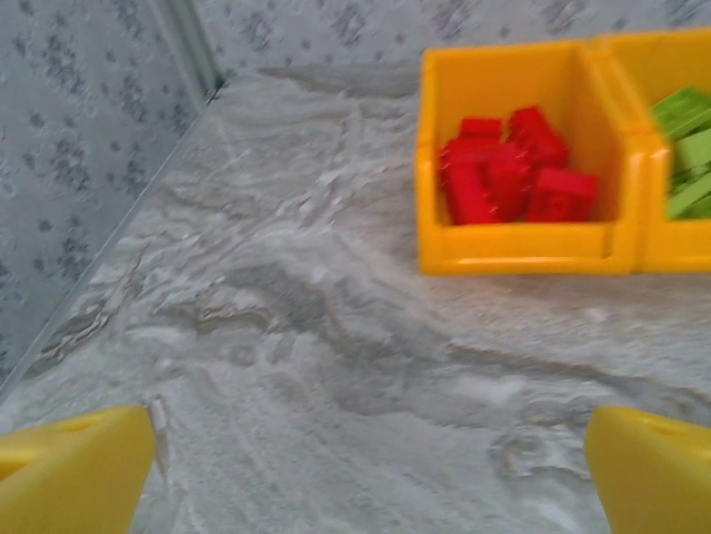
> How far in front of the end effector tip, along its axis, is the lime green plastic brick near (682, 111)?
Roughly 26.3 cm.
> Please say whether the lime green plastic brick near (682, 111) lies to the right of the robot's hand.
yes
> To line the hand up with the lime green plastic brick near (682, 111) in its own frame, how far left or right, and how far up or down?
Right: 22.8 cm, up: 3.9 cm.
